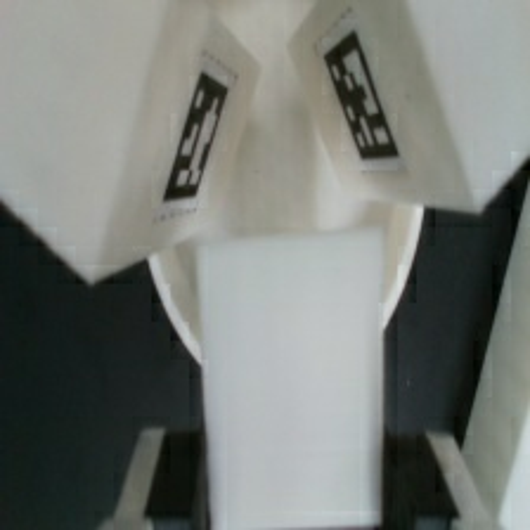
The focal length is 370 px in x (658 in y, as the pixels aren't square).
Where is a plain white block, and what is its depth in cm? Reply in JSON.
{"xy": [285, 356], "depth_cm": 8.0}
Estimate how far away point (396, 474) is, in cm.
7.6
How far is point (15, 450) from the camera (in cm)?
17.8
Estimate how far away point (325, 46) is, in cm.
10.0
